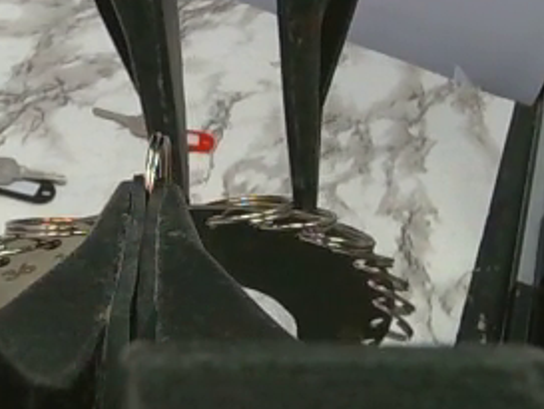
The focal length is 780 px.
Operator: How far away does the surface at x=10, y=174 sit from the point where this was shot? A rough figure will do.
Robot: The surface at x=10, y=174 has a depth from the camera of 49 cm.
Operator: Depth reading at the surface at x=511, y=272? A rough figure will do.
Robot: The depth of the surface at x=511, y=272 is 54 cm.
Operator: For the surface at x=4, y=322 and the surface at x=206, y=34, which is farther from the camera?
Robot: Between the surface at x=4, y=322 and the surface at x=206, y=34, the greater distance from the camera belongs to the surface at x=206, y=34.
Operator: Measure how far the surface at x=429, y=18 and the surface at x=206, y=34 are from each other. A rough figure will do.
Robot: A straight line from the surface at x=429, y=18 to the surface at x=206, y=34 would be 22 cm long.
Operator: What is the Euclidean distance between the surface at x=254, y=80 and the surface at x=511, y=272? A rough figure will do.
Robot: The distance of the surface at x=254, y=80 from the surface at x=511, y=272 is about 25 cm.
